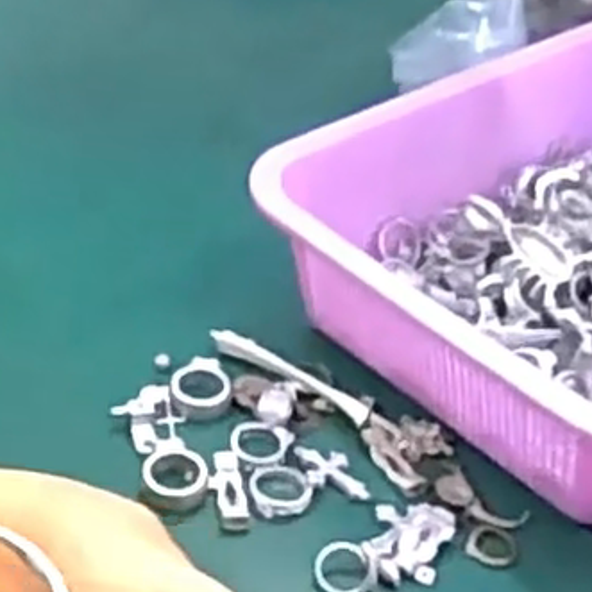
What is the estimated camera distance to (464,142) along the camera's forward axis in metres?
0.605

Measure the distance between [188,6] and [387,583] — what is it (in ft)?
1.653

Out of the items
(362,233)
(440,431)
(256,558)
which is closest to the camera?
(256,558)

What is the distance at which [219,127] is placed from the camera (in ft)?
2.354

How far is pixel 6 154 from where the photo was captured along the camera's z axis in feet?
2.230

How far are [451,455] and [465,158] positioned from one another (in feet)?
0.593

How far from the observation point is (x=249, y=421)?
49.5 centimetres

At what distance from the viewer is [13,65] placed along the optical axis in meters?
0.741

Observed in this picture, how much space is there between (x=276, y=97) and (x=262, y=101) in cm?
1.2

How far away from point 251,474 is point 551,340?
14.4 centimetres

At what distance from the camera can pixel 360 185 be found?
55.3cm

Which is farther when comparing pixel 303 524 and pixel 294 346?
pixel 294 346

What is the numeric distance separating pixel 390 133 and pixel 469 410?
0.465ft

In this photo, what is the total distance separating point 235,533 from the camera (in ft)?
1.483

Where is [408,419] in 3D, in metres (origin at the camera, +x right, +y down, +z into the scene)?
(0.047, 0.051, 0.502)

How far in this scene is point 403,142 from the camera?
0.566 metres

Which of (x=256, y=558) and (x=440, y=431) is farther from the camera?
(x=440, y=431)

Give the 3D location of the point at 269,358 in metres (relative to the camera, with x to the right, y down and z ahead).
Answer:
(-0.012, 0.027, 0.520)

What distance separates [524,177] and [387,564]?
0.799ft

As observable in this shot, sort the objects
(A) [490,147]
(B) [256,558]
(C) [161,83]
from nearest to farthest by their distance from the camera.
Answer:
(B) [256,558], (A) [490,147], (C) [161,83]

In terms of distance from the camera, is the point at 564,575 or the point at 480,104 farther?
the point at 480,104

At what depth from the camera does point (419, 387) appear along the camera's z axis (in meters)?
0.502

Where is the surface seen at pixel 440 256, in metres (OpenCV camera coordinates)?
(0.068, -0.019, 0.572)
